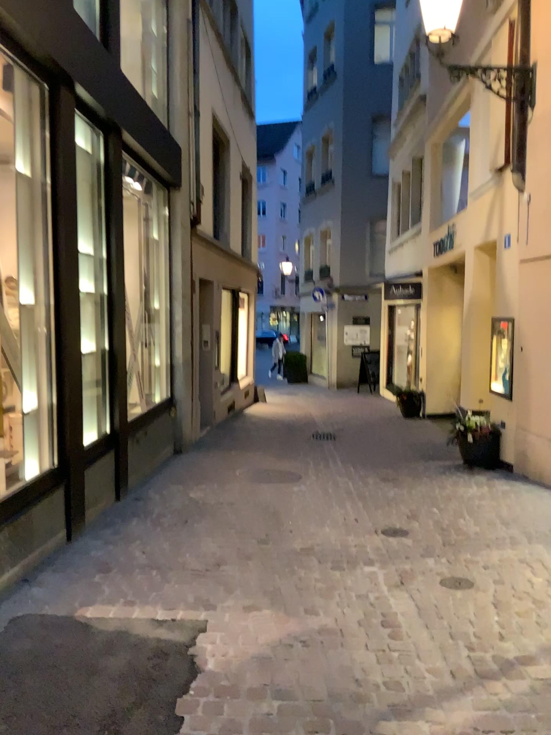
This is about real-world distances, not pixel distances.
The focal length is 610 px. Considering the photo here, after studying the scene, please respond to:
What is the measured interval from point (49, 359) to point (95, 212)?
1.38 m

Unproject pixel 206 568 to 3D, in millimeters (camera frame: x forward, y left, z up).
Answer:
(3602, 401, -1237)

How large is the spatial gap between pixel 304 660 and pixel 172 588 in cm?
98

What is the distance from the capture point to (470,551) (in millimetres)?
3967

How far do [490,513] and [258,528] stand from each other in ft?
5.69

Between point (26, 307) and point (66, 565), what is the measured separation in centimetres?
161

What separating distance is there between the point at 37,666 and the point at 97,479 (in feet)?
7.78

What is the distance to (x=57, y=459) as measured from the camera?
401cm

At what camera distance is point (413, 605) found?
318 centimetres

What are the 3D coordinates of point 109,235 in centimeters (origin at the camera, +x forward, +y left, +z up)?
(500, 136, 102)

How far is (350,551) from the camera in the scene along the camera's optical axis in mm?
3963

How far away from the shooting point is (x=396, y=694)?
2.31 meters

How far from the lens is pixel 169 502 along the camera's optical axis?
16.2 ft

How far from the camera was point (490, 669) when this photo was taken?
2561mm

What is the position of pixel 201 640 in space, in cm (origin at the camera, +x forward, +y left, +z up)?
(275, 33, -127)

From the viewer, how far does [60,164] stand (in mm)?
3893

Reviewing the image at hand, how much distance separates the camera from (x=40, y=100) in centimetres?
374
